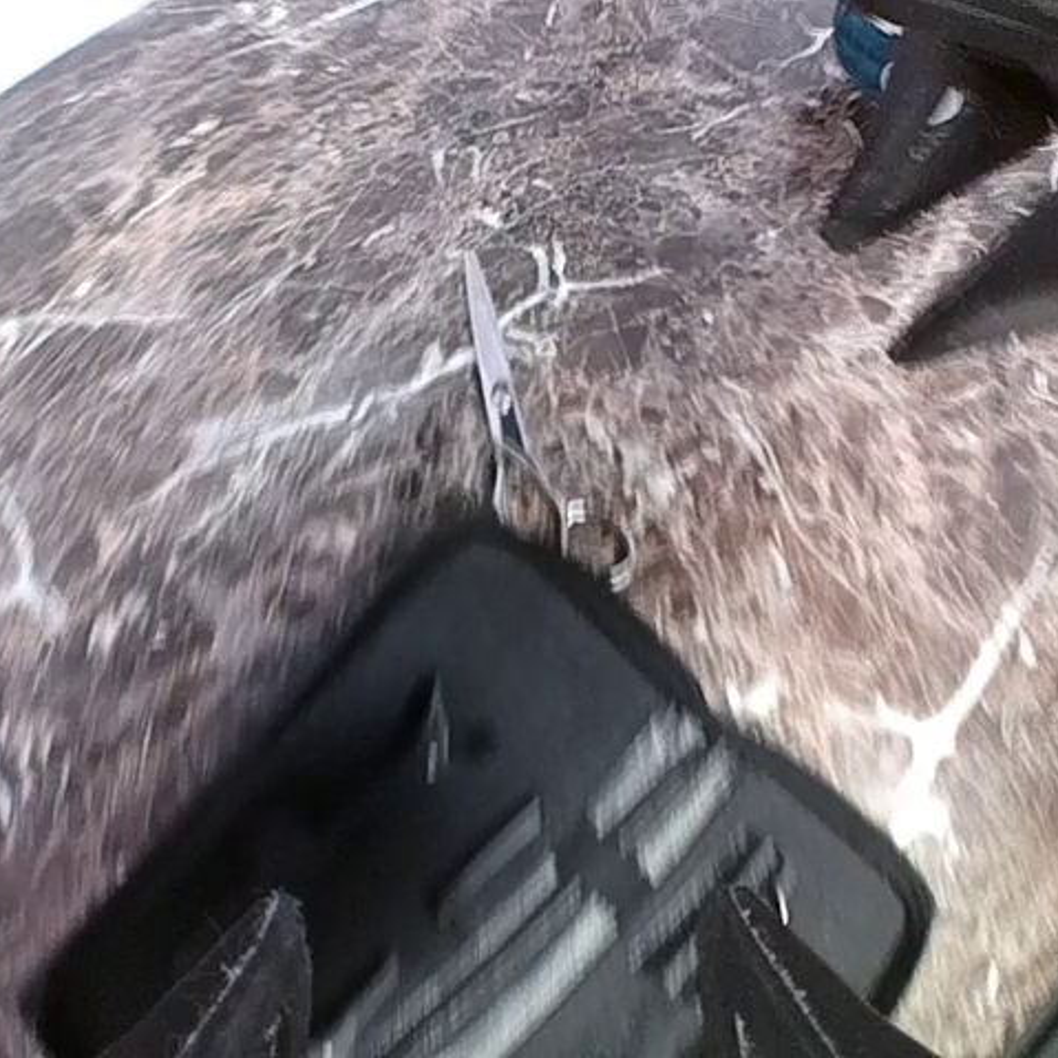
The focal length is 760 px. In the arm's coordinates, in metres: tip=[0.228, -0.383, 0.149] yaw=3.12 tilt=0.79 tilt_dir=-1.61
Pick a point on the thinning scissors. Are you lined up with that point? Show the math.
Thinning scissors: pixel (604, 533)
Going straight down, the gripper lands at: (499, 871)
Gap right in the image ≈ 0.037 m
Gap up in the image ≈ 0.108 m
Image right, in the arm's axes = (cos(yaw), sin(yaw)) = (cos(3.12), sin(3.12)) = (-1.000, 0.022)
Image up, in the arm's axes = (-sin(yaw), cos(yaw)) = (-0.022, -1.000)
Move = gap right · image right + gap up · image up = 0.037 · (-1.000, 0.022) + 0.108 · (-0.022, -1.000) = (-0.039, -0.107) m
Goal = tip + move = (0.228, -0.383) + (-0.039, -0.107) = (0.189, -0.490) m
Distance to move = √((-0.039)² + (-0.107)²) = 0.114 m
Lined up (within 0.02 m)? 0.114 ≥ 0.02, so no
